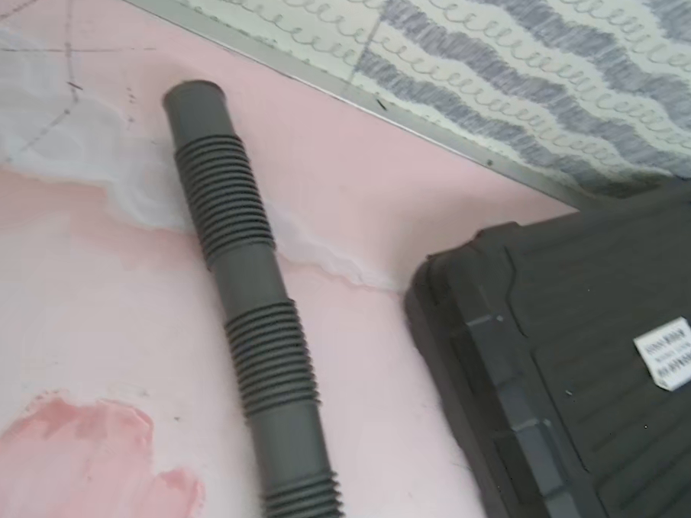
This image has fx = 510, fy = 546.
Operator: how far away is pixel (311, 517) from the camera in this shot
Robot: 10.6 inches
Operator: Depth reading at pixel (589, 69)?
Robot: 17.1 inches
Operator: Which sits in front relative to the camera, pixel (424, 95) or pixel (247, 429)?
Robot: pixel (247, 429)
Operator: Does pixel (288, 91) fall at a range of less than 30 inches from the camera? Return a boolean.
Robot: true
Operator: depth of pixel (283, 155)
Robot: 16.3 inches
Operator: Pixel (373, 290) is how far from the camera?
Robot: 15.4 inches
